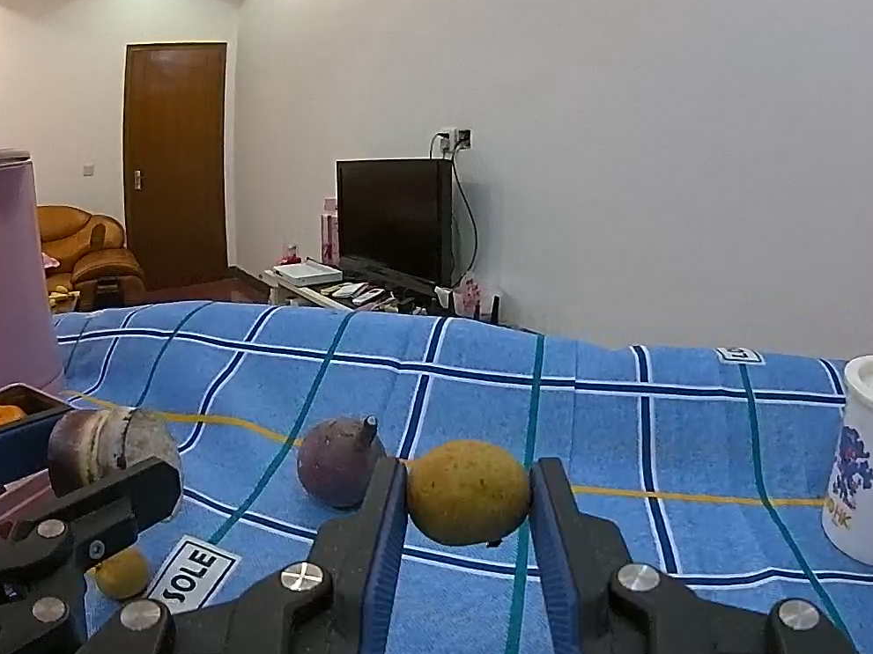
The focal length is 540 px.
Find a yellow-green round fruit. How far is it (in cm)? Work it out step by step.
Pixel: (469, 492)
Opposite edges: (408, 492), (529, 492)
Size in the image = 529 - 408 = 121 px
Real size ≈ 2.6 cm
Distance from the camera = focal length × real size / size in the image = 540 × 2.6 / 121 = 11.6 cm
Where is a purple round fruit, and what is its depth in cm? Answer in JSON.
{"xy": [336, 457], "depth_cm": 27.8}
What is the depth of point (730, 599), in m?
0.207
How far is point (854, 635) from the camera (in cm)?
16.6
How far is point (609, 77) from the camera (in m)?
1.349
